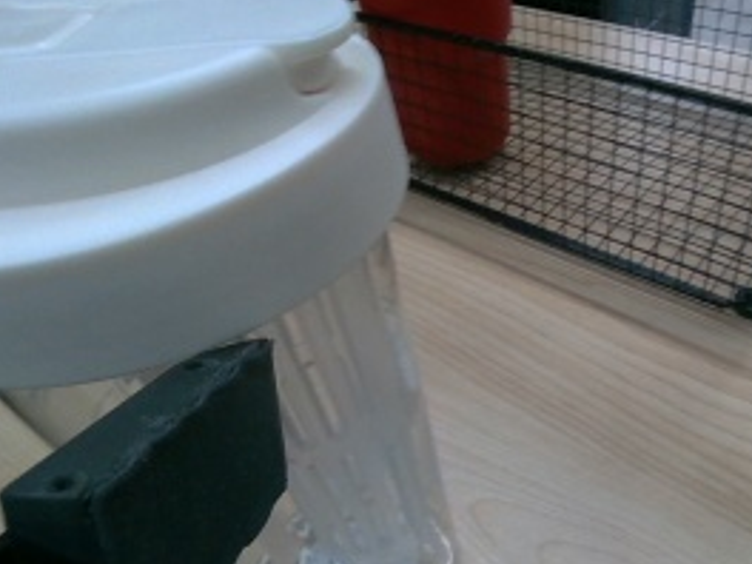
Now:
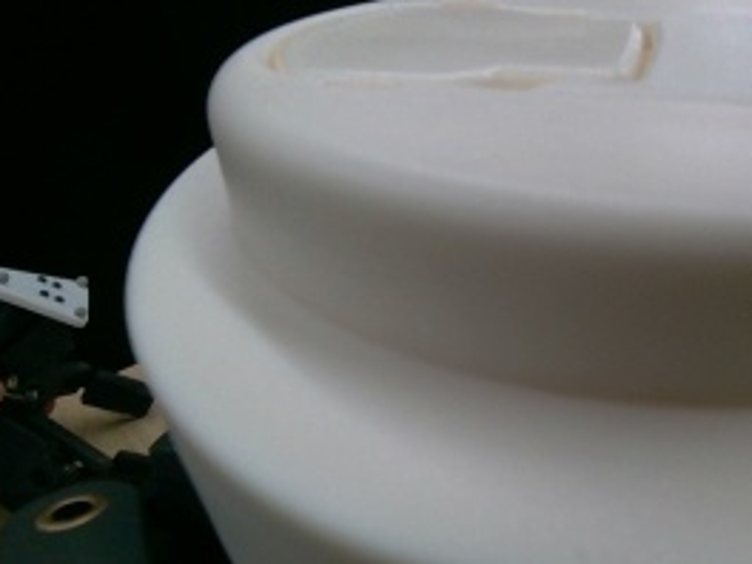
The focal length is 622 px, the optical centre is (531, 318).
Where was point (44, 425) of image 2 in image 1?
out of view
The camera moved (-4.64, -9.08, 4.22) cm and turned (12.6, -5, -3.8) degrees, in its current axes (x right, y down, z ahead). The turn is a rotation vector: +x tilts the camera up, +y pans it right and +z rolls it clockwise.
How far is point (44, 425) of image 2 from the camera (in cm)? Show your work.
Match in image 1: out of view, so can't triangulate
Depth ~ 30.9 cm
